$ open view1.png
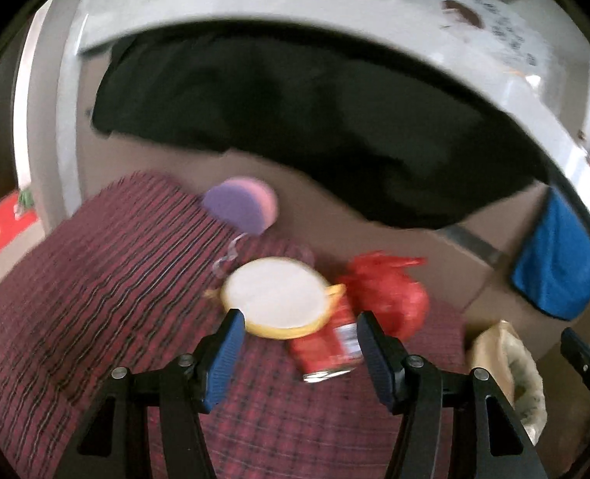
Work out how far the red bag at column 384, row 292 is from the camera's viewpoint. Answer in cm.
21.8 centimetres

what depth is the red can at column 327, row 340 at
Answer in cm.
20.4 centimetres

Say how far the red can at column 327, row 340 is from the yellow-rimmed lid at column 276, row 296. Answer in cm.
6.4 centimetres

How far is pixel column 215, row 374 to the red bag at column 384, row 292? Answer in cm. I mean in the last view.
18.8 centimetres

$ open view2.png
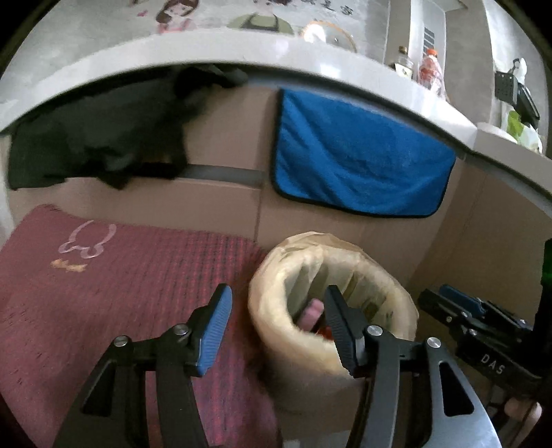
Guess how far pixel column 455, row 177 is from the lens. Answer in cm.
32.3 centimetres

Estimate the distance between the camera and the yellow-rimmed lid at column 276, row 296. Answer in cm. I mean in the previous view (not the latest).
22.2 centimetres

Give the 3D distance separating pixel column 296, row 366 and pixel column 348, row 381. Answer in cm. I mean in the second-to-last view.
5.1 centimetres

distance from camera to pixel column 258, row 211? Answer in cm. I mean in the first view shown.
28.3 centimetres

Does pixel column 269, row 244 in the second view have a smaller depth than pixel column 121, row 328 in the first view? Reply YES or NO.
NO

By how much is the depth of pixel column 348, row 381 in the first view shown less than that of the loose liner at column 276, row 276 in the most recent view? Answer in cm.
10.1 centimetres

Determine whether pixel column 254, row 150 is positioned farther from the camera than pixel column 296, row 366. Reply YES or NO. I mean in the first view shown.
YES

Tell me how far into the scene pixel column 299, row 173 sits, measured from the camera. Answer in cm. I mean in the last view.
30.1 centimetres

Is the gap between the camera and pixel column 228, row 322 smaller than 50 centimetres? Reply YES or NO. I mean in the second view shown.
YES

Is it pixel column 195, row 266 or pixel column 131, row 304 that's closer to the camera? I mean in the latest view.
pixel column 131, row 304

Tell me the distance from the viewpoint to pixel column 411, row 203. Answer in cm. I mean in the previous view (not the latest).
19.5 centimetres

